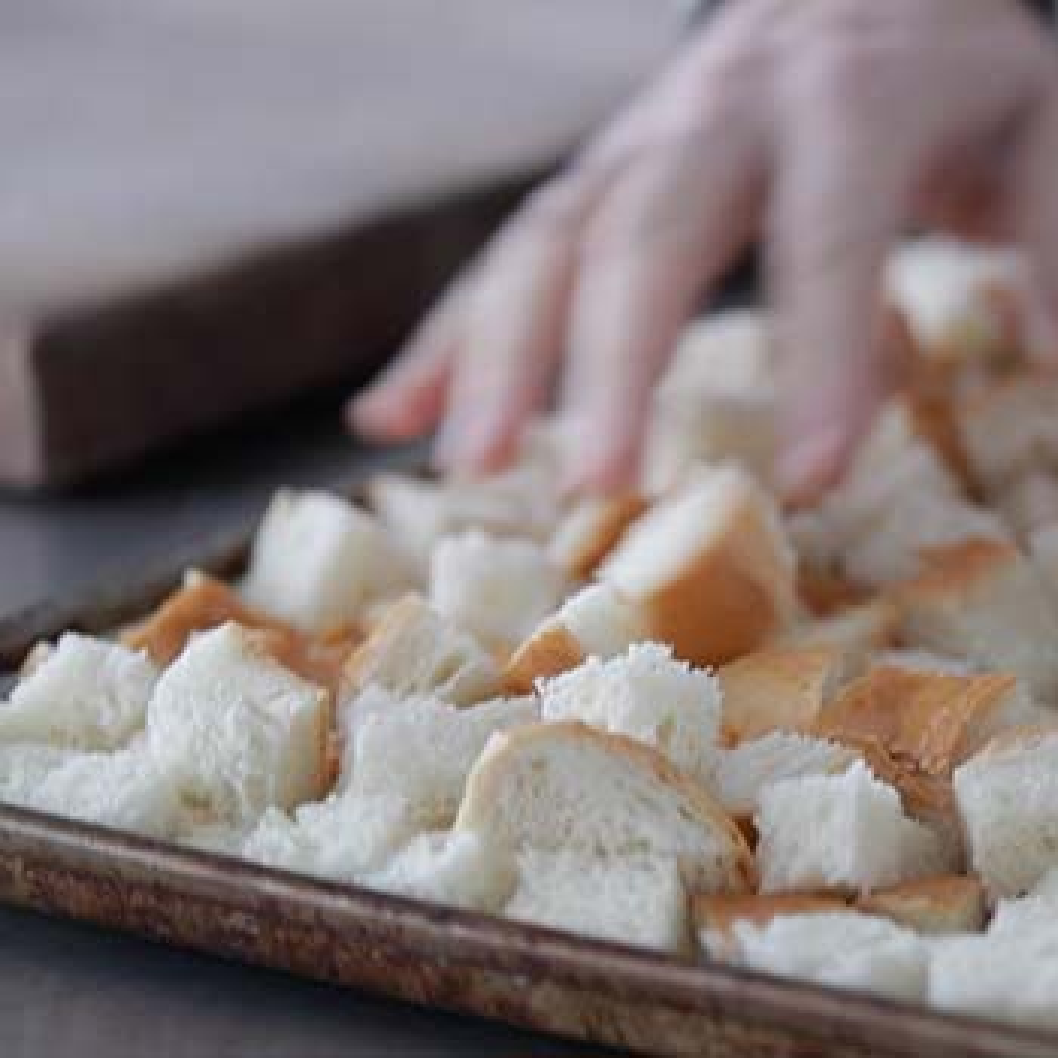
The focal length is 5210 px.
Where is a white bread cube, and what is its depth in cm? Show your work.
Pixel: (600, 805)
Edge pixels: (473, 769), (748, 847)
Apparent size = sqrt((748 - 473)^2 + (847 - 769)^2) = 286 px
True size ≈ 3.8 cm
Depth = focal length * true size / apparent size = 5210 * 3.8 / 286 = 69.2 cm
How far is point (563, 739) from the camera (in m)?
0.692
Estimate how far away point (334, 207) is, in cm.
103.0
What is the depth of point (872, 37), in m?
0.958
